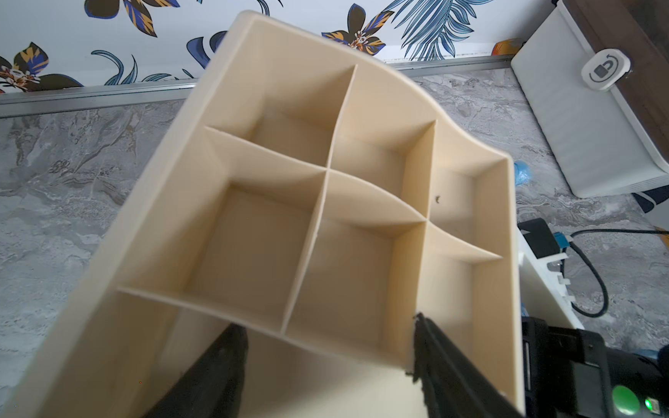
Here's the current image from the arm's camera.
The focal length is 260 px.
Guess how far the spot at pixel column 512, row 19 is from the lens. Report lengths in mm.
It's about 504 mm away.

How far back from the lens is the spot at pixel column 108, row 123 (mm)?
366 mm from the camera.

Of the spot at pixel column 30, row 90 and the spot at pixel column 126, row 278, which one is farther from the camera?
The spot at pixel column 30, row 90.

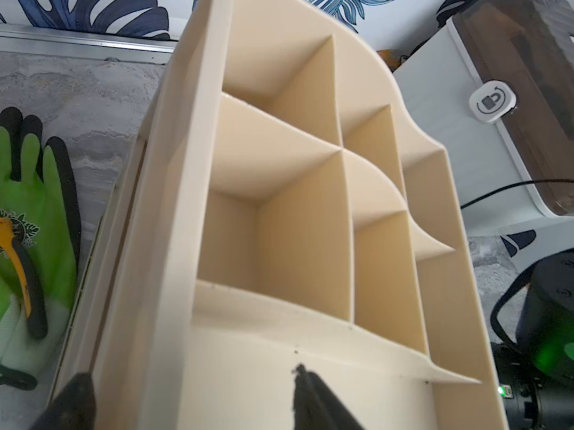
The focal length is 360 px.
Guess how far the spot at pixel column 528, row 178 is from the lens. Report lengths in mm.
It's about 576 mm away.

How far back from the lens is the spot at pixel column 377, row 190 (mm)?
150 mm from the camera.

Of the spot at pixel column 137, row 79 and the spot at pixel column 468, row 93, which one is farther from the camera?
The spot at pixel column 468, row 93.

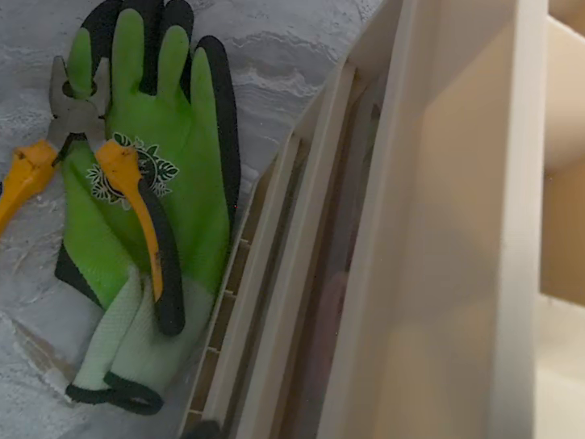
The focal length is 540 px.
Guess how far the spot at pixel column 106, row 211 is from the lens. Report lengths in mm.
It's about 333 mm away.

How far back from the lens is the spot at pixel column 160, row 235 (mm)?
325 mm from the camera.

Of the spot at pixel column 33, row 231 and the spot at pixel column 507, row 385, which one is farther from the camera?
The spot at pixel column 33, row 231.

